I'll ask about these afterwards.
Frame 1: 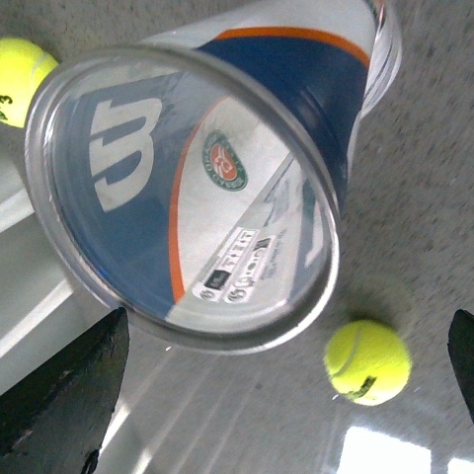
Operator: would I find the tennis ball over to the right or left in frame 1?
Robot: left
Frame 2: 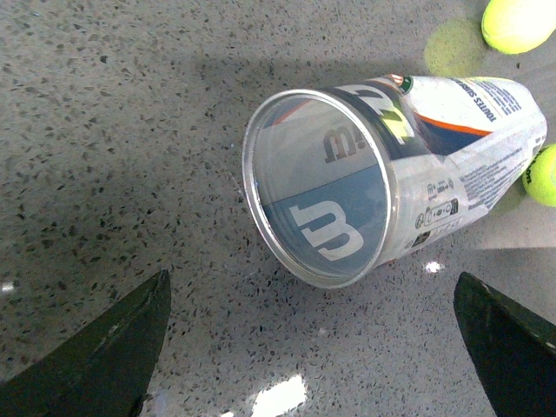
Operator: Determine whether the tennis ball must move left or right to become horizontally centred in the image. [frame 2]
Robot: left
